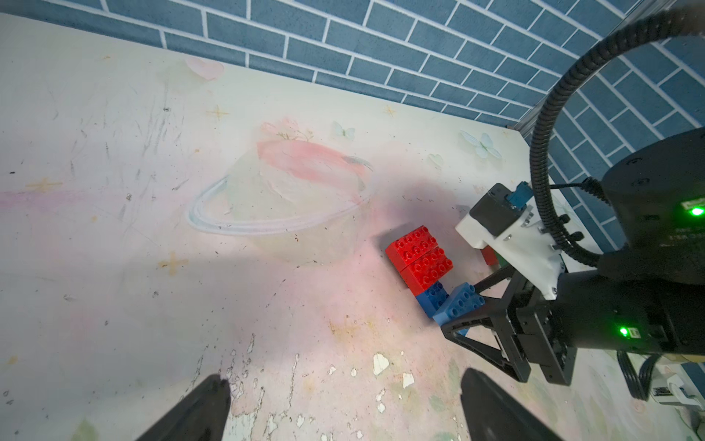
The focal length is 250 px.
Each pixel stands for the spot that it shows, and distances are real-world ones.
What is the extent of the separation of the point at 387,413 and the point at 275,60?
51.9 centimetres

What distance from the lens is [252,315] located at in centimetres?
24.1

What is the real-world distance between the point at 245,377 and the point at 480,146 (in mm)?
610

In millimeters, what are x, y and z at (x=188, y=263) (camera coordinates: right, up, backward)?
(-153, -25, -243)

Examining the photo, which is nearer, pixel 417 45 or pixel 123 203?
pixel 123 203

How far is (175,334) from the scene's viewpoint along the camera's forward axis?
213 millimetres

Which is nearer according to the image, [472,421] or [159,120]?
[472,421]

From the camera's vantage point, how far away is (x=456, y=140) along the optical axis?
0.539 metres

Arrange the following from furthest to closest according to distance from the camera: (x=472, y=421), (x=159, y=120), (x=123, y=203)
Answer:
(x=159, y=120)
(x=123, y=203)
(x=472, y=421)

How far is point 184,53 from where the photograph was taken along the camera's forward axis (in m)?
0.371

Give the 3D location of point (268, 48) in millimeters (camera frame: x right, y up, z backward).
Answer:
(-129, 297, -419)

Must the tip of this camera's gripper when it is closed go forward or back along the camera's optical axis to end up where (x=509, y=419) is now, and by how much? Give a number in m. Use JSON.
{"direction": "back", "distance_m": 0.031}

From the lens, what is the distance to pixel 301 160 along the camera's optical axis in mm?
355

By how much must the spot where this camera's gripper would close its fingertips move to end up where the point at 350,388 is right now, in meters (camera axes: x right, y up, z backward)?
(0.006, -0.089, -0.147)

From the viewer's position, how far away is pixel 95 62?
31.2 centimetres

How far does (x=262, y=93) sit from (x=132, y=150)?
0.649 feet

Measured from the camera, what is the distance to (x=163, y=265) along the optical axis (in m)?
0.234

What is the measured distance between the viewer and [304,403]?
22.4 centimetres

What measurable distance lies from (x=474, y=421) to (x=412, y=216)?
0.318 metres

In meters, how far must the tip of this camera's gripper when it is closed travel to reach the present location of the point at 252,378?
0.162

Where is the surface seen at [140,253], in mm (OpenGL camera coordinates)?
(-192, -15, -232)

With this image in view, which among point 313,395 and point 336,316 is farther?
point 336,316

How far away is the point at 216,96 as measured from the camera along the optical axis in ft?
1.160

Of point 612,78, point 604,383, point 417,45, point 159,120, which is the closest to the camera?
point 159,120

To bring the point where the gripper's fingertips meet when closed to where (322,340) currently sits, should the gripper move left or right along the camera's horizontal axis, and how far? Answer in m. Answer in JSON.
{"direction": "left", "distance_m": 0.023}

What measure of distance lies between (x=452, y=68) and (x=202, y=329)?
617 mm

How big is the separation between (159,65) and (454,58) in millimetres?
520
